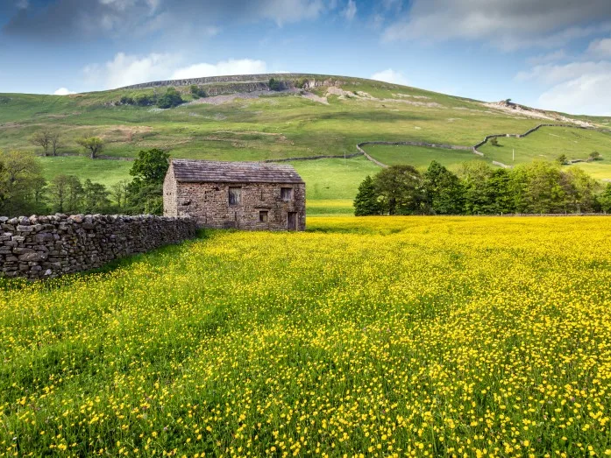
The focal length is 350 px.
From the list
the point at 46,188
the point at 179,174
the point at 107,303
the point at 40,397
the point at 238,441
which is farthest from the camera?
the point at 46,188

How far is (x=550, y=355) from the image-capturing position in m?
6.12

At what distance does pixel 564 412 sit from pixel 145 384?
6.23 meters

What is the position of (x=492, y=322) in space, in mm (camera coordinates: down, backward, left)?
(2129, -7843, -4238)

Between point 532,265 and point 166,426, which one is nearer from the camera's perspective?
point 166,426

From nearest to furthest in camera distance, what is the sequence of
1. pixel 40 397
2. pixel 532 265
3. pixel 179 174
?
pixel 40 397 < pixel 532 265 < pixel 179 174

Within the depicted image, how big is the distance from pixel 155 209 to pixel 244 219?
25.4m

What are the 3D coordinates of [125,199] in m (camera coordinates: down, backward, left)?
(-6.20, -71.92, 37.38)

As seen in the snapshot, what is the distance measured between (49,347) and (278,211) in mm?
33794

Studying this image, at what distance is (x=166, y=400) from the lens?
5.15 m

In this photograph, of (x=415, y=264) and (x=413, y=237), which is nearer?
(x=415, y=264)

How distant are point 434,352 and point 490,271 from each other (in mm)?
8250

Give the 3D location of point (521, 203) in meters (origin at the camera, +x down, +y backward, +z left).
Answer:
(-5.75, -78.07, -48.73)

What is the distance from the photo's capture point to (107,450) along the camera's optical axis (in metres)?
4.30

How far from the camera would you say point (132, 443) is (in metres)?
4.42

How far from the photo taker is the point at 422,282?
1166cm

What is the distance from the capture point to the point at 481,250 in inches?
789

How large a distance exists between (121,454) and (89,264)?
469 inches

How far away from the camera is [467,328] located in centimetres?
727

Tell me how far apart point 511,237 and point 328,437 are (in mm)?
26638

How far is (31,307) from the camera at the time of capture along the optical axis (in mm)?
9188

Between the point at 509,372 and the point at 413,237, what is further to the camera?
the point at 413,237

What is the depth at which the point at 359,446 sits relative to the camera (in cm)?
438
